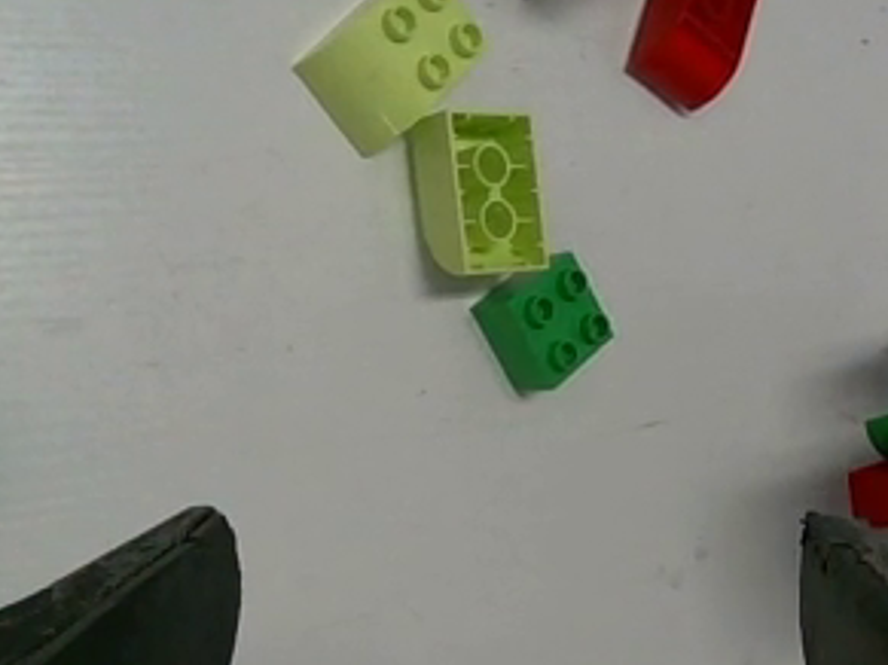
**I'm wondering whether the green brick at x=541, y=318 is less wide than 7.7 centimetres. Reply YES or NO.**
YES.

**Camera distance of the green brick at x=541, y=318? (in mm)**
About 362 millimetres.

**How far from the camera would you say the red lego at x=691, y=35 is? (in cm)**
About 41.3 centimetres.

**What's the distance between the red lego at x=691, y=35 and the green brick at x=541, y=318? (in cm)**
About 12.5 centimetres.

